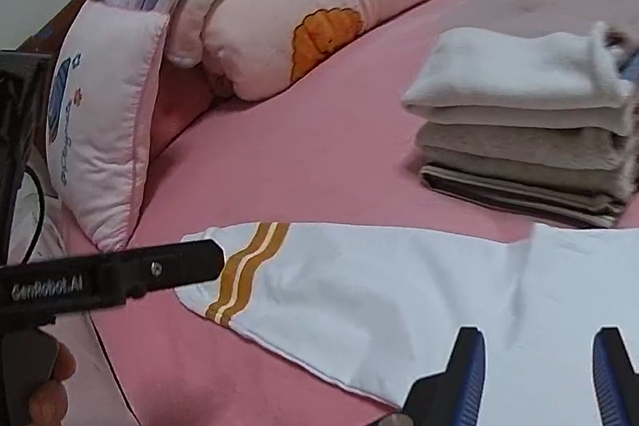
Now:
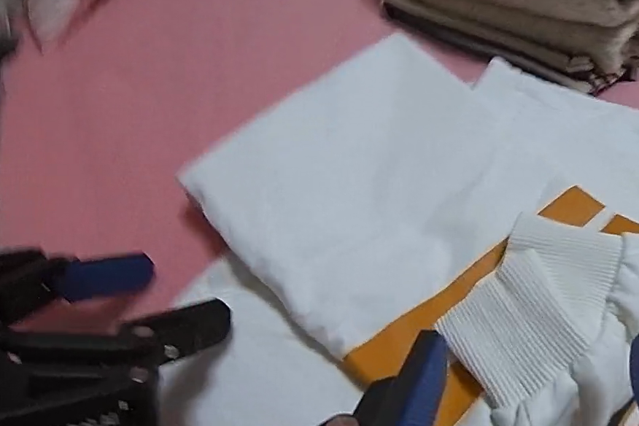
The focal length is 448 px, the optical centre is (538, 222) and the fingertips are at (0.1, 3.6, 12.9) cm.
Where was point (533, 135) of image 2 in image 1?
[582, 283]
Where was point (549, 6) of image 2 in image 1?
[563, 163]
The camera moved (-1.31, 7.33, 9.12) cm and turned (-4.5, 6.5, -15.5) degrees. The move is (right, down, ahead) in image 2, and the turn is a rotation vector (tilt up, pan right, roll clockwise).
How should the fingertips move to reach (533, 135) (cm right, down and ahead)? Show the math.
Same point in image 1: (582, 283)
Lens distortion: small
With the camera's turn undone = (582, 283) rotated by (4.5, -6.5, 15.5) degrees = (518, 250)
Parallax in y = 250 - 135 = 115 px
Pixels from centre = 250 - 222 = 28 px
Depth = (focal length × move down - pixels from centre × move ahead) / parallax = (448 × 7.33 - 28 × 9.12) / 115 = (3283.84 - 255.36) / 115 = 3028.48 / 115 = 26.3 cm
Right of the camera = (x - centre x) × depth / focal length = (533 - 538) × 26.3 / 448 = -0.3 cm
Down from the camera = (y - centre y) × depth / focal length = (135 - 222) × 26.3 / 448 = -5.1 cm
From the fingertips = (right, down, depth) - fingertips = (-0.3, -5.1, 26.3) - (0.1, 3.6, 12.9) = (-0.4, -8.7, 13.4) cm
Between the fingers? no
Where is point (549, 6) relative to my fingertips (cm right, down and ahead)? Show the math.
Same point in image 1: (563, 163)
Lens distortion: too large to triangulate
Depth ≈ 29.5 cm
Right of the camera ≈ 0.8 cm
Down from the camera ≈ -15.6 cm
From the fingertips = (right, down, depth) - fingertips = (0.8, -15.6, 29.5) - (0.1, 3.6, 12.9) = (0.7, -19.2, 16.6) cm
Between the fingers? no
